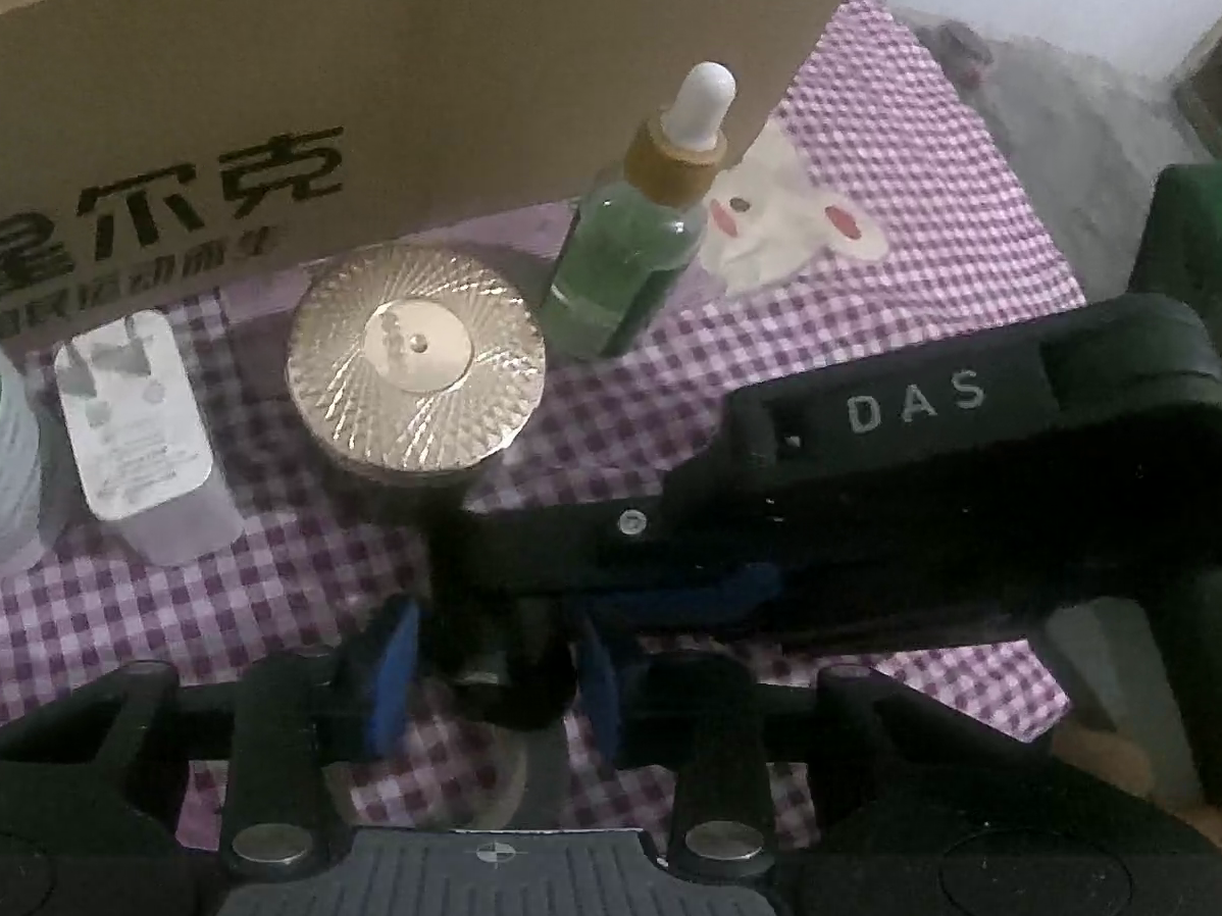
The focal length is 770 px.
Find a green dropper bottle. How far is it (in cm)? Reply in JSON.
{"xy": [646, 230], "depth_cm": 16.3}
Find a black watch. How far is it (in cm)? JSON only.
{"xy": [508, 678], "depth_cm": 14.4}
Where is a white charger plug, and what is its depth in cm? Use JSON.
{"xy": [141, 434], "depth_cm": 13.5}
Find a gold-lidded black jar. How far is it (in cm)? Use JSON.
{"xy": [416, 383], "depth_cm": 15.4}
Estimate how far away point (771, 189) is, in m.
0.255
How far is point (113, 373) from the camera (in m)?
0.138
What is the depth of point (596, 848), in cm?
6.2
